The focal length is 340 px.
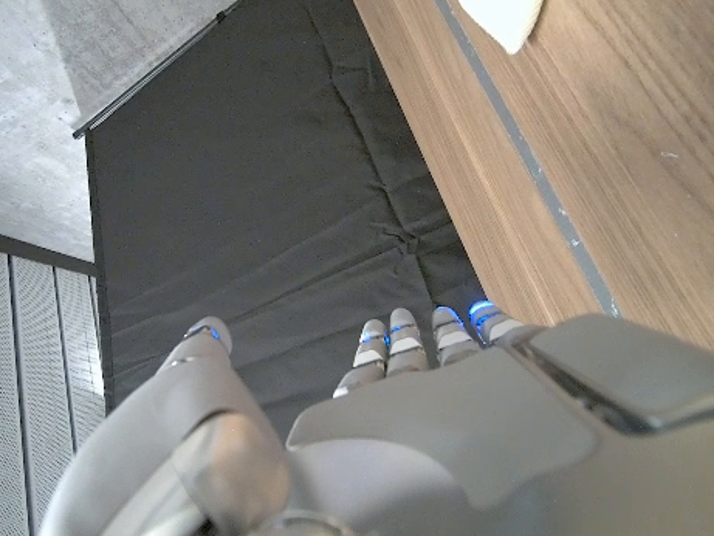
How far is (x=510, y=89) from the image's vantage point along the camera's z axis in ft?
0.950

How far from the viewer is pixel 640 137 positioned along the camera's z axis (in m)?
0.196

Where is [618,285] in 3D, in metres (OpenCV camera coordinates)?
(0.168, 0.012, 0.250)

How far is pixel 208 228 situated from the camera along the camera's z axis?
0.800 metres

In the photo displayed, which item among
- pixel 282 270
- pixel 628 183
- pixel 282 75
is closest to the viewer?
pixel 628 183

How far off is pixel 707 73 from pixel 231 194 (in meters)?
0.788

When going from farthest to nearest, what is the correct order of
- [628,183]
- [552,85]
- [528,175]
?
1. [528,175]
2. [552,85]
3. [628,183]

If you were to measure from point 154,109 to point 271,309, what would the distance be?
68.4 centimetres

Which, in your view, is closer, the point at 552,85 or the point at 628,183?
the point at 628,183

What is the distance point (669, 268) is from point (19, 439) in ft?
5.857

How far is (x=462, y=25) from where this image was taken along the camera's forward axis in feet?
1.068

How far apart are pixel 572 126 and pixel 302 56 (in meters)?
0.738

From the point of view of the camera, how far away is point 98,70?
919 millimetres

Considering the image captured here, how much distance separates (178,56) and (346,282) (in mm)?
810

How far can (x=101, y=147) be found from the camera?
0.978 meters

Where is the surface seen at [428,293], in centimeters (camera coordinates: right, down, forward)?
(12.3, 4.4, 64.0)

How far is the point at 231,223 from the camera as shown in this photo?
0.786 metres

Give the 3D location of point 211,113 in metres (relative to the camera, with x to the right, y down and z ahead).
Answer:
(-0.385, -0.370, 0.873)

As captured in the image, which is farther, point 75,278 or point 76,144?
point 75,278

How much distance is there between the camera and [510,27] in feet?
0.766

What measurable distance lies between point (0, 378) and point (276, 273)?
1.287m

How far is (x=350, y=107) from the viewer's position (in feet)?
2.485

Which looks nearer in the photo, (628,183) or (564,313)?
(628,183)
